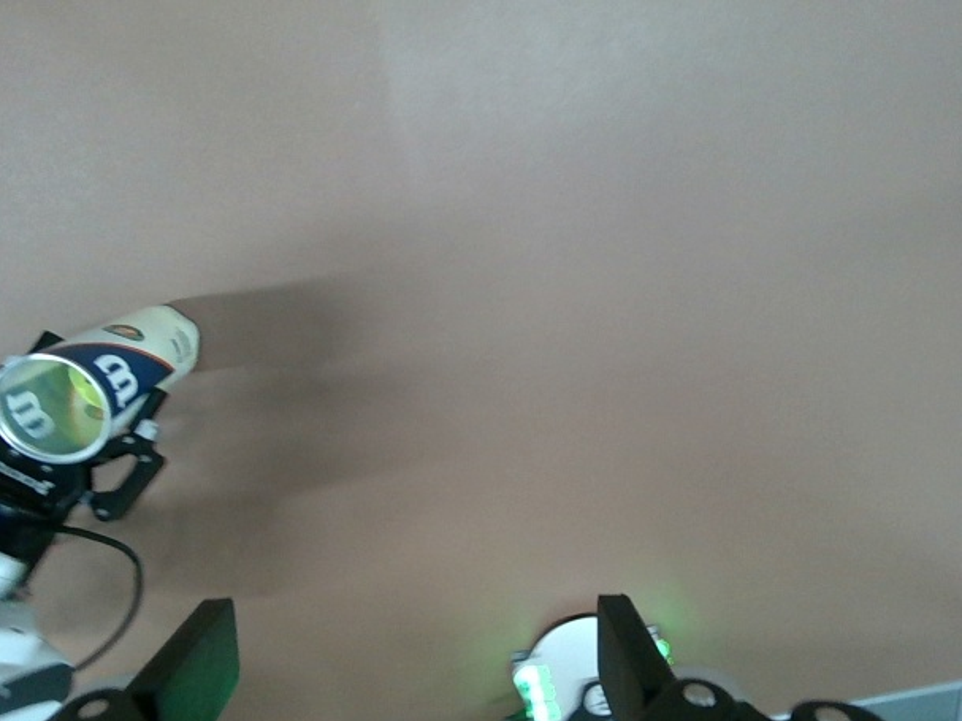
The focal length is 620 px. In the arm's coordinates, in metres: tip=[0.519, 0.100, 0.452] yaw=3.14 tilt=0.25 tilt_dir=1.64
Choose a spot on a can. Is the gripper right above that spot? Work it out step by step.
Can: at (62, 400)
Spot straight below the gripper: (432, 274)
Gap right in the picture ≈ -0.251 m
Gap up in the picture ≈ -0.042 m
Picture right, in the arm's axes = (cos(yaw), sin(yaw)) = (cos(3.14), sin(3.14)) = (-1.000, 0.002)
Picture up, in the arm's axes = (-sin(yaw), cos(yaw)) = (-0.002, -1.000)
Move = gap right × picture right + gap up × picture up = -0.251 × (-1.000, 0.002) + (-0.042) × (-0.002, -1.000) = (0.251, 0.041) m
New position = tip + move = (0.519, 0.100) + (0.251, 0.041) = (0.770, 0.141) m
Distance to move = √(0.251² + 0.041²) = 0.254 m
Lined up (within 0.02 m)? 0.254 ≥ 0.02, so no
